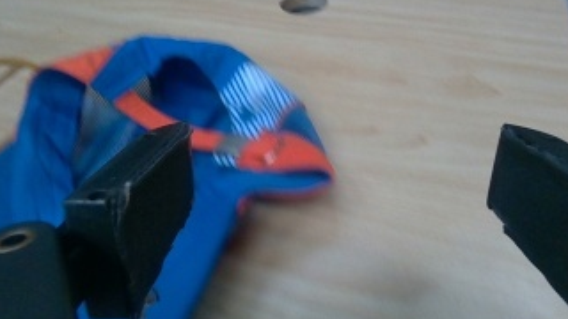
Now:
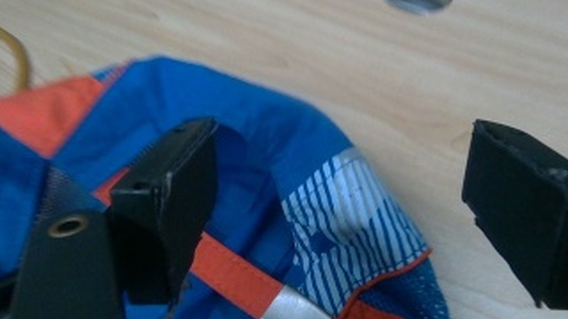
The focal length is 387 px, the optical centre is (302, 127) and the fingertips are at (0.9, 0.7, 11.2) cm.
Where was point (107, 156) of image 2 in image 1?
[121, 83]
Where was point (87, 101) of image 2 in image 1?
[106, 57]
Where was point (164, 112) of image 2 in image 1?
[149, 63]
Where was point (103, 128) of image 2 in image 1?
[116, 69]
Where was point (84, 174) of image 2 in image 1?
[106, 91]
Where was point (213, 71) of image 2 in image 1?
[178, 41]
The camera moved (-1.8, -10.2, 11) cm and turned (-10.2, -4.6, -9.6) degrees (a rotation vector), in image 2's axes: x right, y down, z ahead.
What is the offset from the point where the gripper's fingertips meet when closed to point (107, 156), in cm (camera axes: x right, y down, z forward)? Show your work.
In image 1: (121, 83)
Lens distortion: small
Corrected for the turn = (121, 83) rotated by (10.2, 4.6, 9.6) degrees = (166, -14)
Parallax in y = -14 - 156 = -170 px
Pixels from centre = -14 - 127 = -141 px
Depth = (focal length * move down - pixels from centre * move ahead) / parallax = (387 * (-10.2) - (-141) * 11) / (-170) = (-3947.4 - (-1551)) / (-170) = -2396.4 / (-170) = 14.1 cm
Right of the camera = (x - centre x) * depth / focal length = (107 - 302) * 14.1 / 387 = -7.1 cm
Down from the camera = (y - centre y) * depth / focal length = (156 - 127) * 14.1 / 387 = 1.1 cm
From the fingertips = (right, down, depth) - fingertips = (-7.1, 1.1, 14.1) - (0.9, 0.7, 11.2) = (-8.0, 0.4, 2.9) cm
Between the fingers? no
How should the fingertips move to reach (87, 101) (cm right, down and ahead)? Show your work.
In image 1: (106, 57)
Lens distortion: small
Corrected for the turn = (106, 57) rotated by (10.2, 4.6, 9.6) degrees = (154, -44)
Parallax in y = -44 - 101 = -145 px
Pixels from centre = -44 - 127 = -171 px
Depth = (focal length * move down - pixels from centre * move ahead) / parallax = (387 * (-10.2) - (-171) * 11) / (-145) = (-3947.4 - (-1881)) / (-145) = -2066.4 / (-145) = 14.3 cm
Right of the camera = (x - centre x) * depth / focal length = (87 - 302) * 14.3 / 387 = -7.9 cm
Down from the camera = (y - centre y) * depth / focal length = (101 - 127) * 14.3 / 387 = -1.0 cm
From the fingertips = (right, down, depth) - fingertips = (-7.9, -1.0, 14.3) - (0.9, 0.7, 11.2) = (-8.8, -1.7, 3.1) cm
Between the fingers? no
